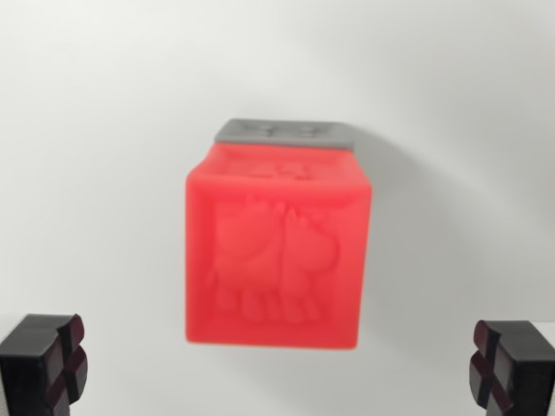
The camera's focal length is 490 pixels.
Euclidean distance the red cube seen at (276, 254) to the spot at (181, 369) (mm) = 166
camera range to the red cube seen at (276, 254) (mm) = 147
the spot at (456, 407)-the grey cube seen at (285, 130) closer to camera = grey cube seen at (285, 130)
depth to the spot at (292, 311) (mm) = 152
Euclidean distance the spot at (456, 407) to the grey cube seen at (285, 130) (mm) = 196
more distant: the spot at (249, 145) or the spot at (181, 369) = spot at (181, 369)
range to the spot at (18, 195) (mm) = 252
